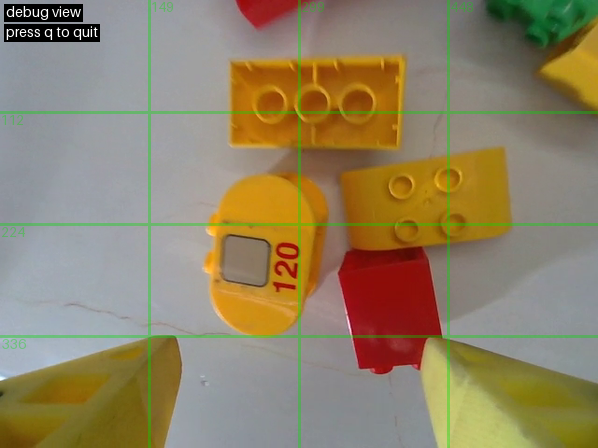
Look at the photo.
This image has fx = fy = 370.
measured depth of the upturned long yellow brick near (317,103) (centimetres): 13.4
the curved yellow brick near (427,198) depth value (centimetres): 13.1
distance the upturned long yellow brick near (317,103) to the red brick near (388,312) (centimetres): 8.0
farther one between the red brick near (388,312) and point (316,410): point (316,410)
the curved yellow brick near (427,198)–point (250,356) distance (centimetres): 11.3
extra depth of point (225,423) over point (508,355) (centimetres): 3.7
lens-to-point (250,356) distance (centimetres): 18.0
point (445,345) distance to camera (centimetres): 8.4
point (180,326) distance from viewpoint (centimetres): 18.6
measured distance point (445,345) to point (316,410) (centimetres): 11.6
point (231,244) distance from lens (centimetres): 13.8
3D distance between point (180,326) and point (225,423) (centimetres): 5.6
